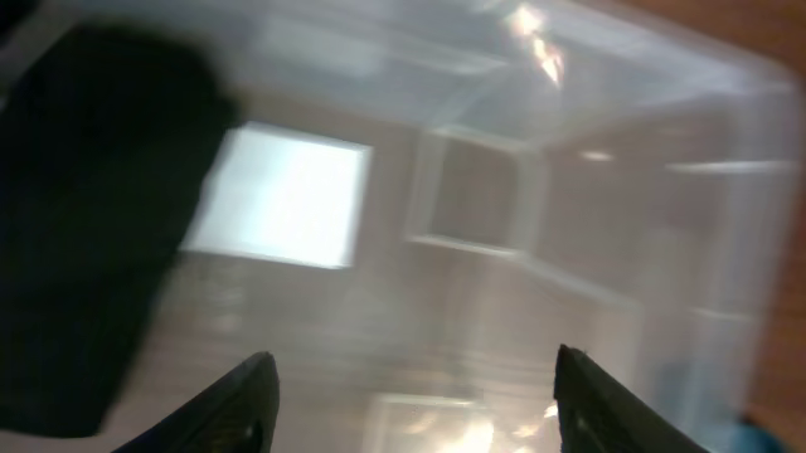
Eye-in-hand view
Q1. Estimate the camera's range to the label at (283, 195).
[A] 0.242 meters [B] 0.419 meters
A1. [A] 0.242 meters

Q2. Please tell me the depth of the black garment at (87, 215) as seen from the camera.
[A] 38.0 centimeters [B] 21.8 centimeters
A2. [B] 21.8 centimeters

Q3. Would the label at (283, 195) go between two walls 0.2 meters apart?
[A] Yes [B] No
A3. [A] Yes

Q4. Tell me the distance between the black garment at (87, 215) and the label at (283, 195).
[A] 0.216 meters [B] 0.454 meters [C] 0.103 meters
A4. [C] 0.103 meters

